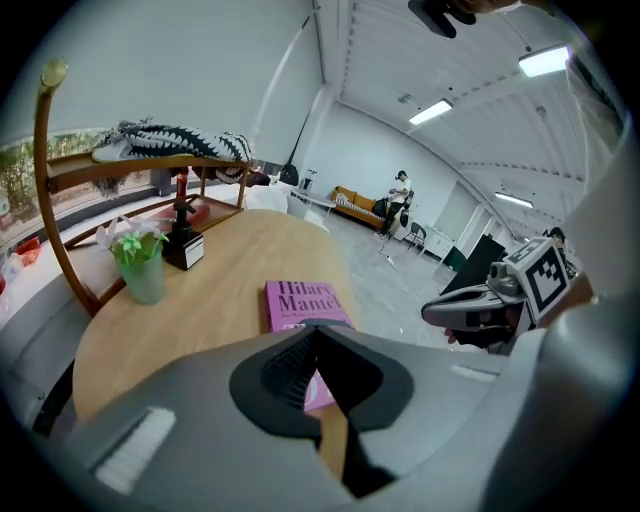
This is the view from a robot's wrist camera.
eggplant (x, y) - can't see any eggplant
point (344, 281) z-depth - 0.46 m
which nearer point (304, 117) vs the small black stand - the small black stand
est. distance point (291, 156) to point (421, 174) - 3.59 m
